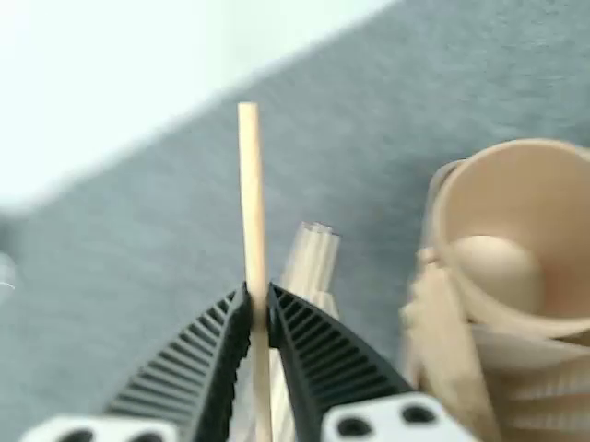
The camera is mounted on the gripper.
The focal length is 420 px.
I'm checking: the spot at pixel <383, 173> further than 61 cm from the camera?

Nope

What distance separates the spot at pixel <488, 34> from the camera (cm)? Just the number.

37

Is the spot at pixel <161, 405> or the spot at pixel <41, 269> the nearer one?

spot at pixel <161, 405>

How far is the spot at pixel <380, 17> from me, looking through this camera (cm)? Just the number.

41

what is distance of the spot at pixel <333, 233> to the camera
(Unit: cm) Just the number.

34

